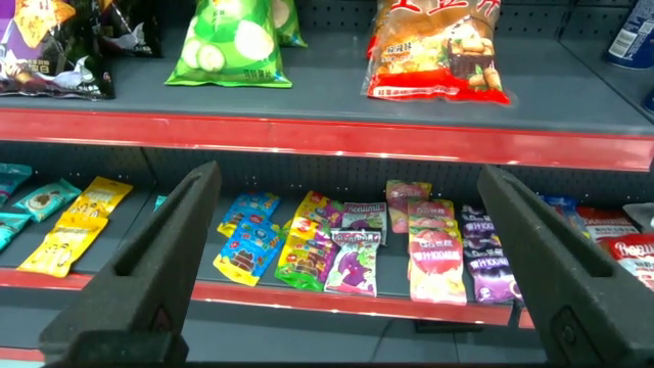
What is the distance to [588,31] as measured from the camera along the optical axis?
1.865 ft

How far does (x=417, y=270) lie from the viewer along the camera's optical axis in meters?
0.697

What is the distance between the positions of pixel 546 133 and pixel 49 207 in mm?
1070

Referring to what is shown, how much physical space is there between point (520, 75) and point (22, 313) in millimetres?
1563

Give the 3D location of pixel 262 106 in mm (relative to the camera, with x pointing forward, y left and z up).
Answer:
(407, 79, 103)

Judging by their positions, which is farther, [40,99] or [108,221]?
[108,221]

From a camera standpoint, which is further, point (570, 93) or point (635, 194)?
point (635, 194)

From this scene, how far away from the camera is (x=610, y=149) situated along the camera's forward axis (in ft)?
1.245

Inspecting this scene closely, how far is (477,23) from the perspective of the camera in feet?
1.328

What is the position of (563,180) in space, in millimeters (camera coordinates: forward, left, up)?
(799, -569, 26)

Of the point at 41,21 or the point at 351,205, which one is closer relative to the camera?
the point at 41,21

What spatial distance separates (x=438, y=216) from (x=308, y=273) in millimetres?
338

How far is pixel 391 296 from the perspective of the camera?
0.669 m

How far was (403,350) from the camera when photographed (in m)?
0.952

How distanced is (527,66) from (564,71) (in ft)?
0.169

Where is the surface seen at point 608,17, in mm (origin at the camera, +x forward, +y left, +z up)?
(555, -469, 289)

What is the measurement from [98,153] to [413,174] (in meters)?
0.801

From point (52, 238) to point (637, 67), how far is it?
1.183m

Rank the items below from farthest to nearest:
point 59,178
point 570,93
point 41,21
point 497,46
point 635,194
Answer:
1. point 59,178
2. point 635,194
3. point 497,46
4. point 570,93
5. point 41,21

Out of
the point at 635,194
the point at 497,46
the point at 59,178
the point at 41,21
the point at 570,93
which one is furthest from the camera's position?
the point at 59,178

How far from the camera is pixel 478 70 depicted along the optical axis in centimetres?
40.8

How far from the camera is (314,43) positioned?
0.565m

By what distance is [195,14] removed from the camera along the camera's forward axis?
1.413ft
